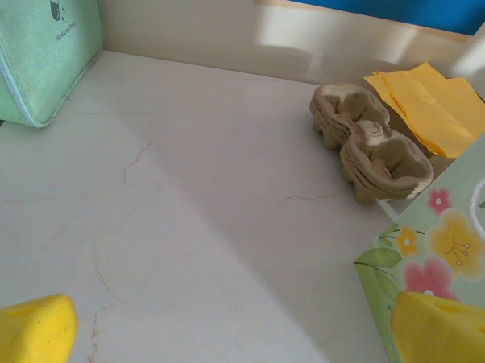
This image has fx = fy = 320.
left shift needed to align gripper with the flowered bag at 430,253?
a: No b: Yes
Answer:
a
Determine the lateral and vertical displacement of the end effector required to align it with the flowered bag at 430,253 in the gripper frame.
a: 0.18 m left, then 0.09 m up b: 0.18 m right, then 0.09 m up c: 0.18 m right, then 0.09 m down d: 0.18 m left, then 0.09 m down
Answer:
c
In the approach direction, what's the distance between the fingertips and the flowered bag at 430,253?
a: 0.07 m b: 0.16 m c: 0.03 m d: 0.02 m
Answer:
b
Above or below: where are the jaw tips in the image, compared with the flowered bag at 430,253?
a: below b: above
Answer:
a
